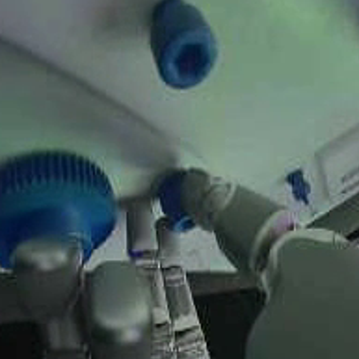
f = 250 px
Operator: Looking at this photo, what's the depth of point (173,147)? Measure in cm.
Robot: 11.5
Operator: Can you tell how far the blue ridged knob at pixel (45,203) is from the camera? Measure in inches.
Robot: 3.6
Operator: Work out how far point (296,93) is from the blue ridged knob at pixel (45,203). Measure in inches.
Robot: 4.2
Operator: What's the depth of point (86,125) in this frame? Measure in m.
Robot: 0.089
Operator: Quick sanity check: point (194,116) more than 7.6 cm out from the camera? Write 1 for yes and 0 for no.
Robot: 1
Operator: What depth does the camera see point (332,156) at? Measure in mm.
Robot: 160
